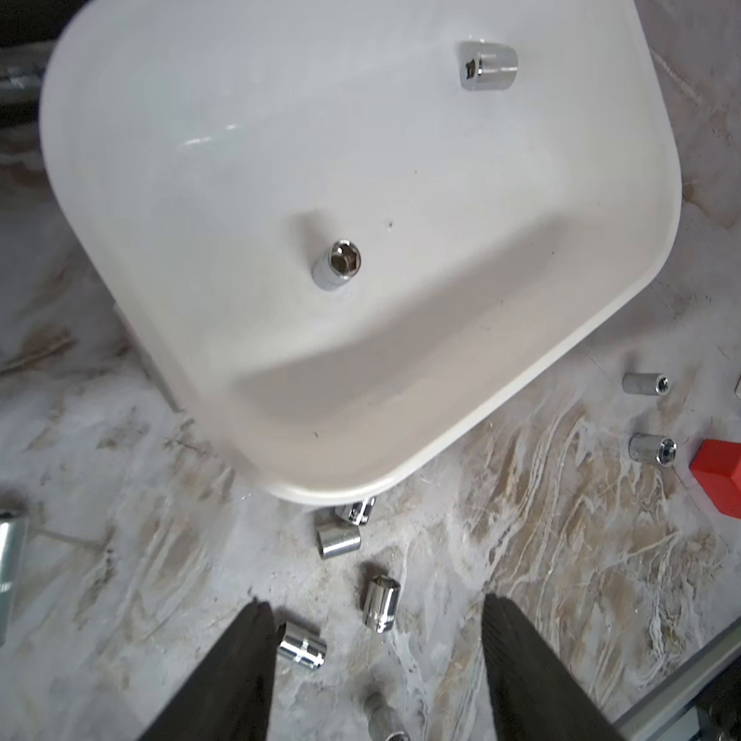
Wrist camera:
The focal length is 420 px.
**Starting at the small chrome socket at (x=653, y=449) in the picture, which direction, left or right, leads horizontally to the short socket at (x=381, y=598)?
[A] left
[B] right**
A

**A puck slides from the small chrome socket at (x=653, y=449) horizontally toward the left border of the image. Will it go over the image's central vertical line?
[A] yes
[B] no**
A

